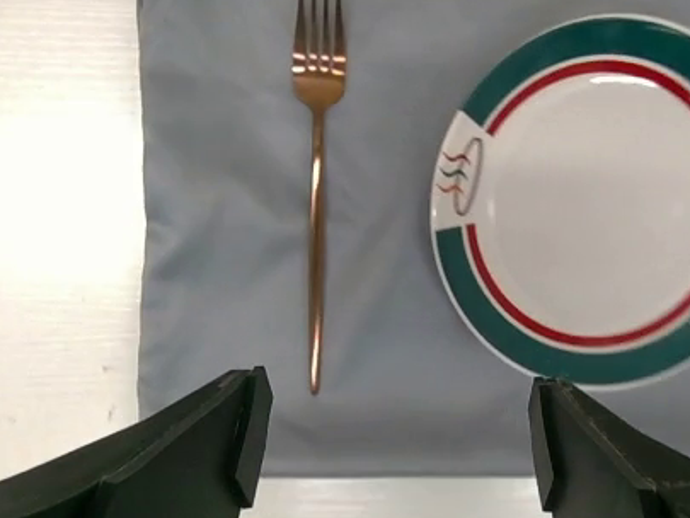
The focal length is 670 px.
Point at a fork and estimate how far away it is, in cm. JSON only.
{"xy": [317, 69], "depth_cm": 34.0}
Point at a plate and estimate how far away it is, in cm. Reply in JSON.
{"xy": [610, 189], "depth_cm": 37.4}
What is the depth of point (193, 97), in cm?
33.9
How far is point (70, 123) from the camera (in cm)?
33.7
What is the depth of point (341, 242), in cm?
36.3
